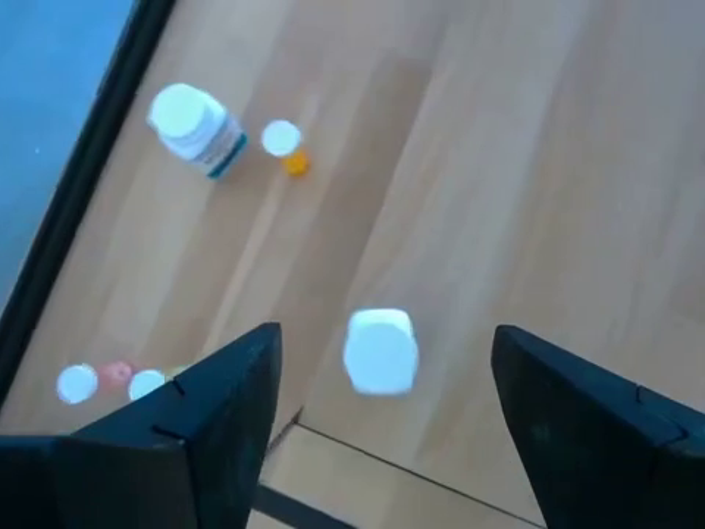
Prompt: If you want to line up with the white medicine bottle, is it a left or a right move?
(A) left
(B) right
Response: A

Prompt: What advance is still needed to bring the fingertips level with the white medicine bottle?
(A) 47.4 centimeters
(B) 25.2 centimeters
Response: B

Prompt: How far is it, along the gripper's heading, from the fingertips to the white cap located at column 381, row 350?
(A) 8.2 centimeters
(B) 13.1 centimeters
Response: B

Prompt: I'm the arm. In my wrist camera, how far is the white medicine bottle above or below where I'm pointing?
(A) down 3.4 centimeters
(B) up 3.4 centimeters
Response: B

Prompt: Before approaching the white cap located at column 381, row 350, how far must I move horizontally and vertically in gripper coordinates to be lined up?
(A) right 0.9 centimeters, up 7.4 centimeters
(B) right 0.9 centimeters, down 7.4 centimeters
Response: B

